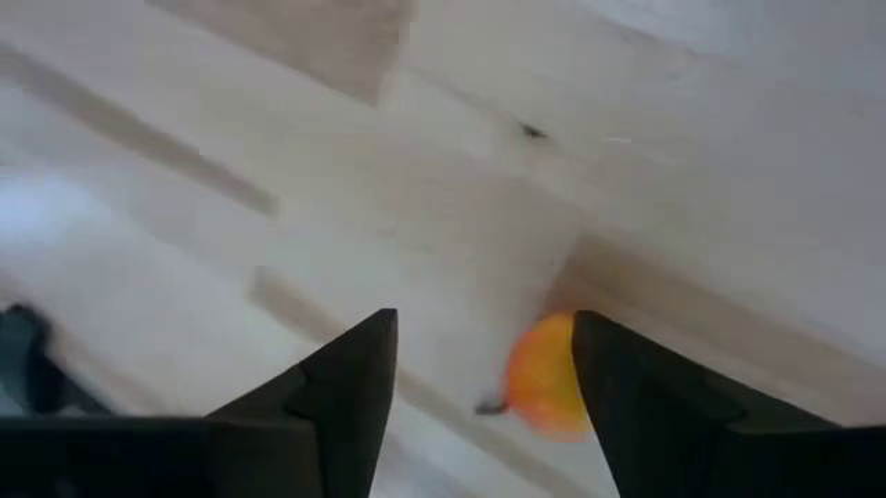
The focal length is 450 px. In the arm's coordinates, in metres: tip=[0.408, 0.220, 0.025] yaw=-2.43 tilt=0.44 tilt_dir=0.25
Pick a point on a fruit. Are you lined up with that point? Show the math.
Fruit: at (544, 379)
Where the gripper would land: (518, 295)
Offset right in the image ~ 0.012 m
Offset up in the image ~ -0.015 m
Image right, in the arm's axes = (cos(yaw), sin(yaw)) = (cos(-2.43), sin(-2.43)) = (-0.757, -0.653)
Image up, in the arm's axes = (-sin(yaw), cos(yaw)) = (0.653, -0.757)
Move = offset right * image right + offset up * image up = 0.012 * (-0.757, -0.653) + (-0.015) * (0.653, -0.757) = (-0.019, 0.004) m
Goal = tip + move = (0.408, 0.220) + (-0.019, 0.004) = (0.389, 0.224) m
Distance to move = sqrt((-0.019)**2 + 0.004**2) = 0.019 m
Lined up (within 0.02 m)? 0.019 < 0.02, so yes
